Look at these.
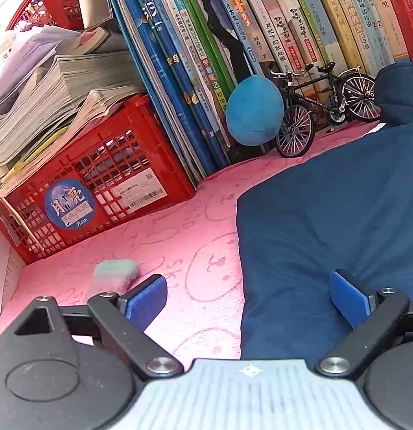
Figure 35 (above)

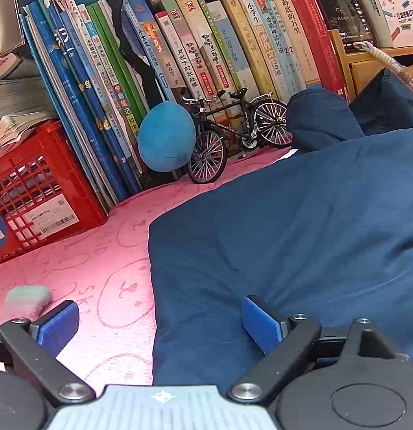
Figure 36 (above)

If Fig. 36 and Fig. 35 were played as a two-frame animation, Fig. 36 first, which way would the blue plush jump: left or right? right
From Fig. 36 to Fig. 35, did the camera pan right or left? left
